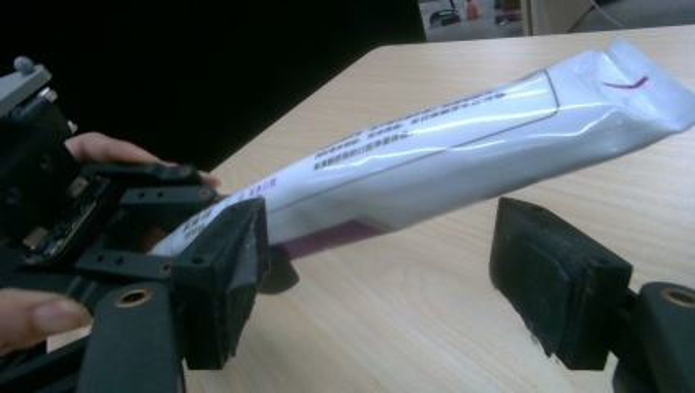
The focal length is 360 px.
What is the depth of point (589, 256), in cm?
6.7
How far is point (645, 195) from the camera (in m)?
0.21
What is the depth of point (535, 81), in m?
0.09
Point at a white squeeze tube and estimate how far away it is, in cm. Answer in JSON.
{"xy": [592, 108], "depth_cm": 8.2}
